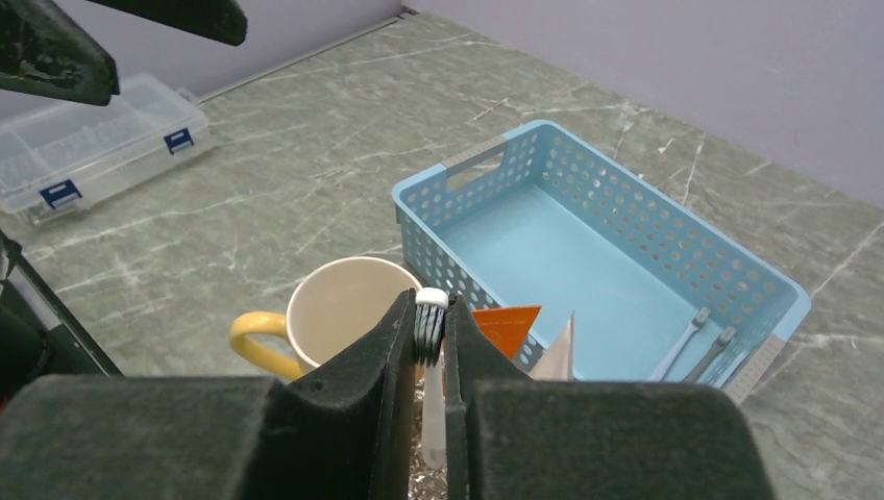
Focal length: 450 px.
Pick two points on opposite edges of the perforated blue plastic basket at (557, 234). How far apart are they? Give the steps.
Actual size: about 29.9 cm
Edges: (428, 169), (752, 388)
Size in pixels = sqrt((752 - 428)^2 + (388 - 169)^2) = 391 px
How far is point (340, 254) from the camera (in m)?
0.45
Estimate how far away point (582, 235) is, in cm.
48.9
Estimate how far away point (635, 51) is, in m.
0.66
